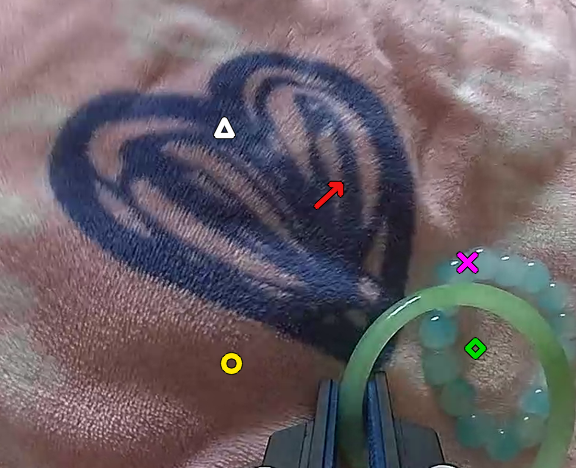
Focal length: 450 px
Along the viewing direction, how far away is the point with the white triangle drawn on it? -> It's about 148 millimeters away.
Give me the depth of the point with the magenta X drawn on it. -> Roughly 146 millimeters.
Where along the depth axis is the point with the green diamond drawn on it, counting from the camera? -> I'd say 134 millimeters.
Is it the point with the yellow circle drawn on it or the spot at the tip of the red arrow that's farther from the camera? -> The more distant is the spot at the tip of the red arrow.
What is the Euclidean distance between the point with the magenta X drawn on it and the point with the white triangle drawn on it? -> Roughly 94 millimeters.
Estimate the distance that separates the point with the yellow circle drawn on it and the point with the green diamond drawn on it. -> They're about 78 millimeters apart.
